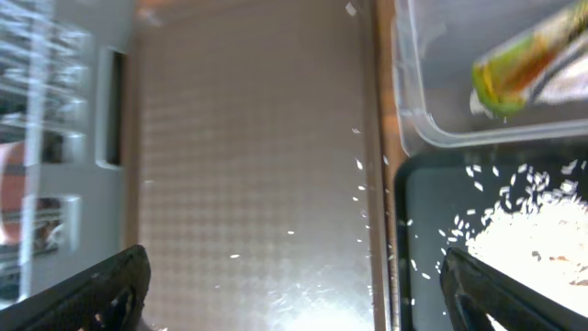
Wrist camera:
Does the TCP fall short of the black tray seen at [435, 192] after 40 cm along its heading? Answer yes or no. no
what's the side-to-side gap from the fingers to the black tray
(in centimetres) 12.2 right
